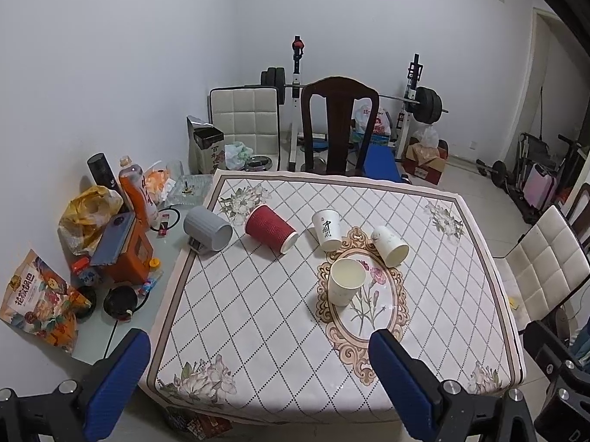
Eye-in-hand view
Imagine a barrier running down the left edge of the frame. Which would be nearer to it sideways, the plain white paper cup @ (389, 245) or the grey mug?
The grey mug.
Interpolating halfway from the grey mug toward the plain white paper cup @ (389, 245), is the new point to the right or left of where you started?
Right.
